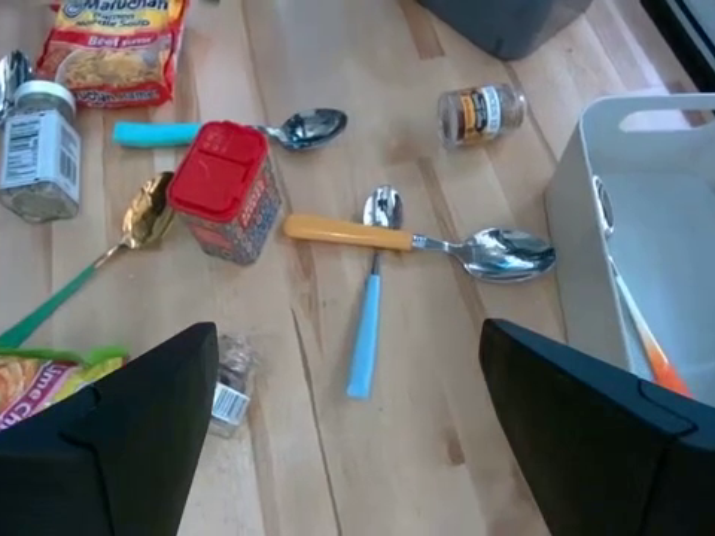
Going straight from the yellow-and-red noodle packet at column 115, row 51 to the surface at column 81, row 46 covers 3.2 cm.
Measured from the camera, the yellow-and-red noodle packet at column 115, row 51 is 39.0 cm away.
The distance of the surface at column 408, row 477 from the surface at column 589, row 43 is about 38.8 cm.
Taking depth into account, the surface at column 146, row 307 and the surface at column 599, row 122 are 33.5 cm apart.
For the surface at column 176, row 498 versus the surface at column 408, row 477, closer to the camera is the surface at column 176, row 498.
